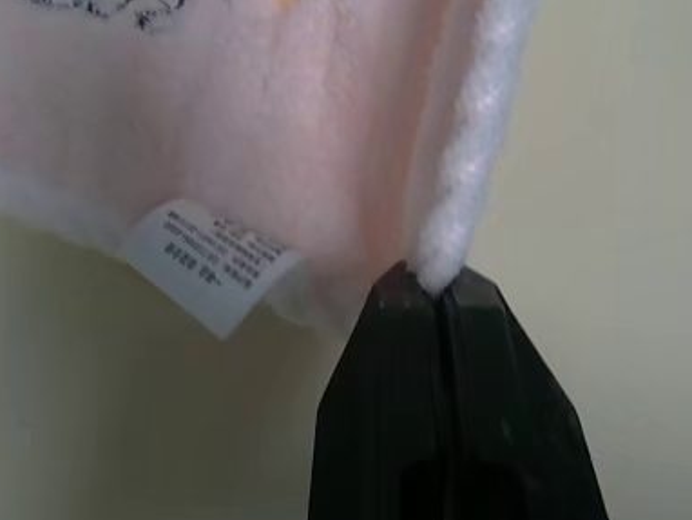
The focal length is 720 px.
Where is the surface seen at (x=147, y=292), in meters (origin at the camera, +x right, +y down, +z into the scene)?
(-0.046, 0.007, 0.167)

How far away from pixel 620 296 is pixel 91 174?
0.134m

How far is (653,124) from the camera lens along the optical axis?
0.566 ft

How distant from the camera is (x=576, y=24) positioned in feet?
0.549

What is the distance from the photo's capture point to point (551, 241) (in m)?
0.175

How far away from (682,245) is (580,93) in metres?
0.046

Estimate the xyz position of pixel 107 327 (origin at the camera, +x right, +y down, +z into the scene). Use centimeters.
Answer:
(-5.5, 1.5, 16.7)

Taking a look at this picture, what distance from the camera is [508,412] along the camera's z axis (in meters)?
0.104

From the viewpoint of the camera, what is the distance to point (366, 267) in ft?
0.561

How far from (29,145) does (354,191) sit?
80 mm

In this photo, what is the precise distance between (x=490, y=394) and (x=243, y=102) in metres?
0.101

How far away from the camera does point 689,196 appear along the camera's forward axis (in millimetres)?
176

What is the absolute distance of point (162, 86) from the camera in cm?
17.4

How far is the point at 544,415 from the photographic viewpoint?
10.4 centimetres

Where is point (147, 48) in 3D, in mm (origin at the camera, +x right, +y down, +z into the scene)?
(-49, -52, 173)

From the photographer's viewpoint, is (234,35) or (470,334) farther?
(234,35)

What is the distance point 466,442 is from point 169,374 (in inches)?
3.59

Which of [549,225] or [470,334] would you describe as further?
[549,225]

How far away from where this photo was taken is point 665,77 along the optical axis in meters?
0.171
